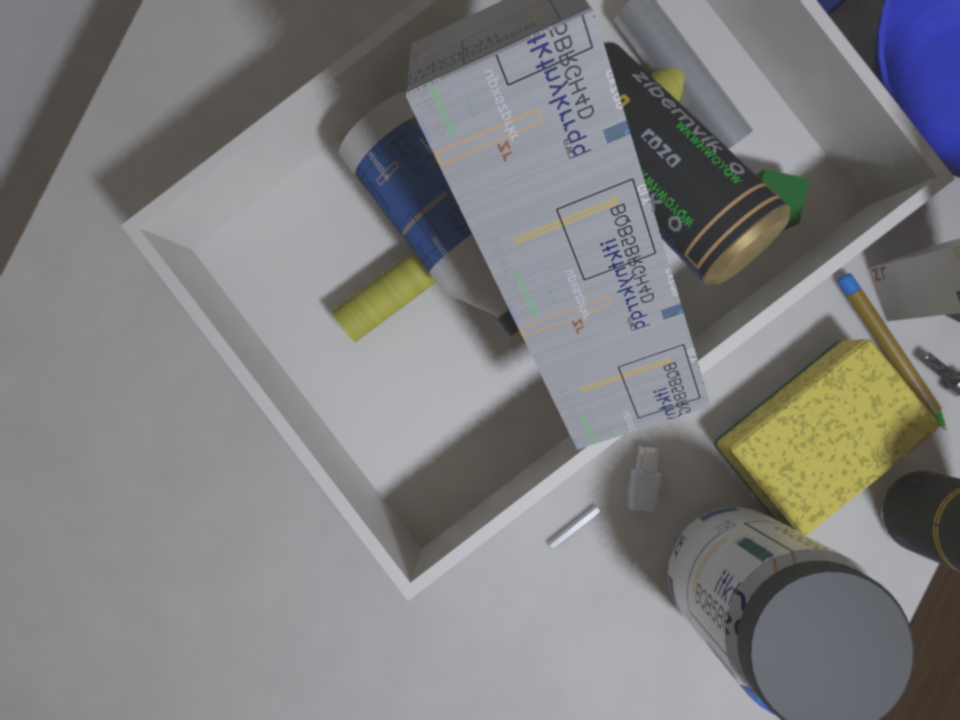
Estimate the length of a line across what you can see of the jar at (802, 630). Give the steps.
Physical size ≈ 14.3 cm
Endpoints: (673, 547), (902, 694)
Size in the image = √((902 - 673)² + (694 - 547)²) = 272 px
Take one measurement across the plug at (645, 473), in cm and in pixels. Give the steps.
Physical size ≈ 4.1 cm
Endpoints: (641, 510), (649, 447)
Size in the image = √((649 - 641)² + (510 - 447)²) = 64 px
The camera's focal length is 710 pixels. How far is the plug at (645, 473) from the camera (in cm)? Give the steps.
Distance = focal length × physical size / size in the image = 710 × 4.1 / 64 = 45.5 cm
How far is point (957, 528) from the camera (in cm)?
38.6
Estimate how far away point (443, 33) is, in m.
0.30
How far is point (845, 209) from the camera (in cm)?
46.1
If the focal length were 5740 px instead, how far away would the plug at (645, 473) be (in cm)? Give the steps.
Distance = focal length × physical size / size in the image = 5740 × 4.1 / 64 = 367.7 cm
